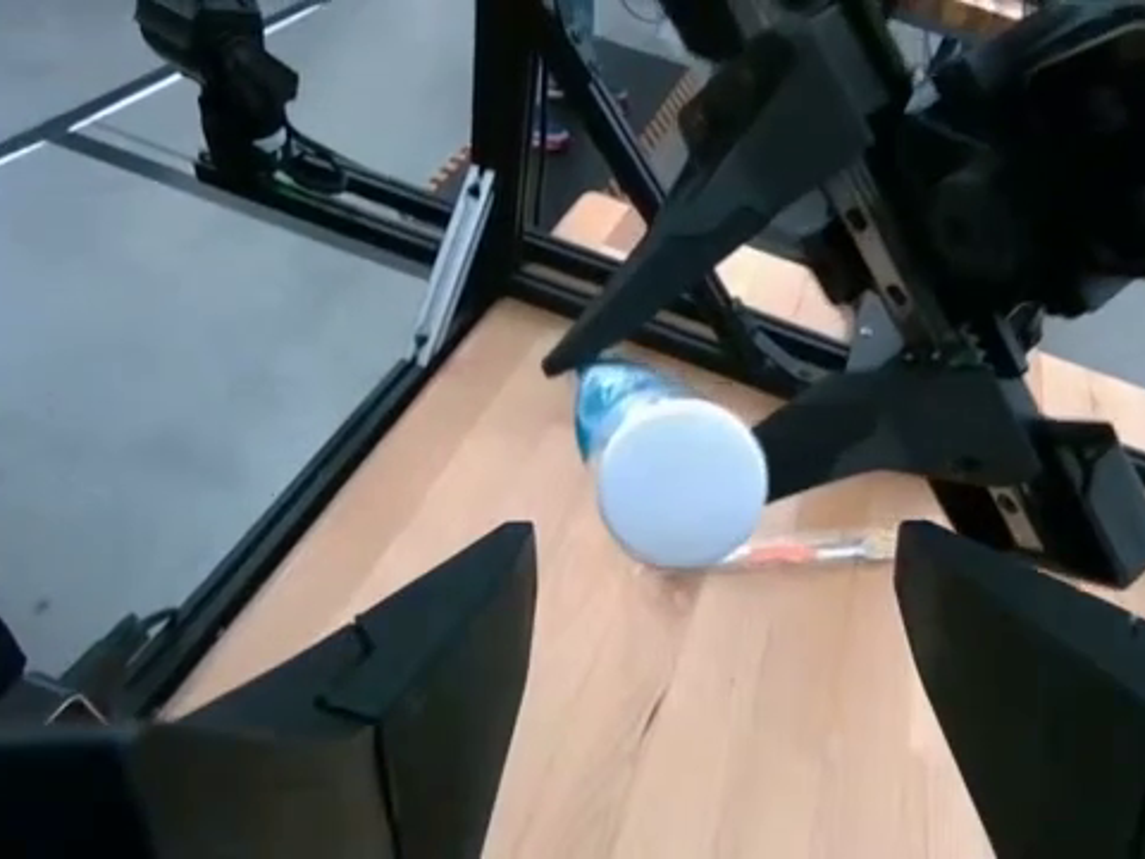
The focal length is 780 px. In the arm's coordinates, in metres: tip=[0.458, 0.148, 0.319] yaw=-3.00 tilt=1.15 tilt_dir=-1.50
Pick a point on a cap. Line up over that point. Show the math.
Cap: at (685, 485)
Where the gripper would land: (727, 555)
Gap right in the picture ≈ -0.009 m
Gap up in the picture ≈ 0.001 m
Picture right, in the arm's axes = (cos(yaw), sin(yaw)) = (cos(-3.00), sin(-3.00)) = (-0.990, -0.141)
Picture up, in the arm's axes = (-sin(yaw), cos(yaw)) = (0.141, -0.990)
Move = gap right × picture right + gap up × picture up = -0.009 × (-0.990, -0.141) + 0.001 × (0.141, -0.990) = (0.009, 0.000) m
Target = tip + move = (0.458, 0.148) + (0.009, 0.000) = (0.467, 0.148) m
Distance to move = √(0.009² + 0.000²) = 0.009 m
Lined up to begin with (within 0.02 m)? 0.009 < 0.02, so yes
